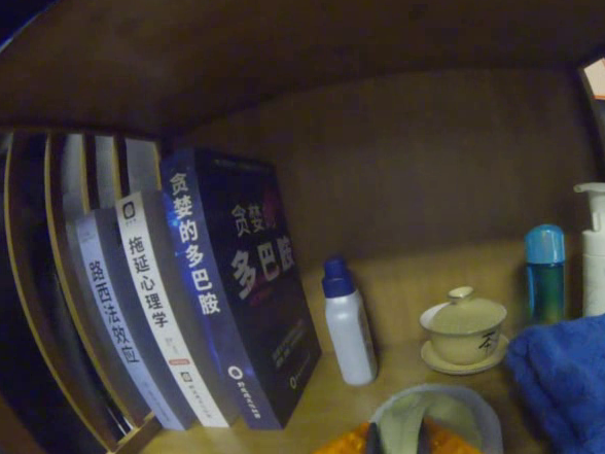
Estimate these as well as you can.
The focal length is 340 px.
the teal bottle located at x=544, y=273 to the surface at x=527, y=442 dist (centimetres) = 16
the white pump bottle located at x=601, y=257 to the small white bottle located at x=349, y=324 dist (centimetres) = 25
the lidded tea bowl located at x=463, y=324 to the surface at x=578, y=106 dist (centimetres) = 34
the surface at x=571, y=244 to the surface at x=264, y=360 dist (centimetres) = 36
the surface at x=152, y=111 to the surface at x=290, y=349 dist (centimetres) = 33
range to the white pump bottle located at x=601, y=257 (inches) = 9
